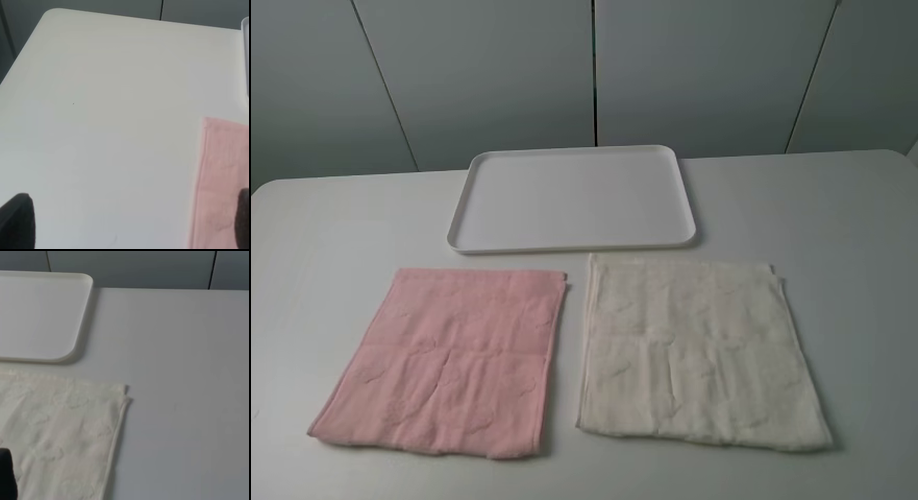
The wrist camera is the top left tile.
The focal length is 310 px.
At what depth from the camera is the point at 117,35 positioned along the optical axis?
2.013ft

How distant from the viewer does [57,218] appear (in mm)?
376

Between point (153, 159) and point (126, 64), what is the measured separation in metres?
0.203

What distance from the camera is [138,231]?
37.2 centimetres

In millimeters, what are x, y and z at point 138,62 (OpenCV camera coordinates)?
(26, -112, 568)

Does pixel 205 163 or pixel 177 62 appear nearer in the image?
pixel 205 163

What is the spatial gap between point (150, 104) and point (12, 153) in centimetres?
22.0

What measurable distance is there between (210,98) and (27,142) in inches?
11.59

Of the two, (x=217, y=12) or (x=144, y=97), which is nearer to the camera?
(x=144, y=97)

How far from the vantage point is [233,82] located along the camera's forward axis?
0.547 meters

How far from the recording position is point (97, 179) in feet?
1.352

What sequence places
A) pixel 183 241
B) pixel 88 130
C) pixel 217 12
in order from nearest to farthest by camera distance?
pixel 183 241 → pixel 88 130 → pixel 217 12

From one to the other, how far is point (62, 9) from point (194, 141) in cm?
40.7

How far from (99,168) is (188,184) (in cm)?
11.9

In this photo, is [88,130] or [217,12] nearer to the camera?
[88,130]

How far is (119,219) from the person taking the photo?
1.246 ft

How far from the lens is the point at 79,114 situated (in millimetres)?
481

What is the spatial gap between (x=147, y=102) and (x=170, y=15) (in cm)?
30.0

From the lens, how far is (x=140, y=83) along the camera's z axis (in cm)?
53.2

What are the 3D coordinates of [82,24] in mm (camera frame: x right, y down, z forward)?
(-83, -199, 630)

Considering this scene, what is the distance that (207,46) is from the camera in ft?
1.988

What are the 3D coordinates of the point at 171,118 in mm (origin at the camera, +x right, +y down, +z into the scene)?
(72, -10, 487)

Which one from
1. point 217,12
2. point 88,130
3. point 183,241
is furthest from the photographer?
point 217,12
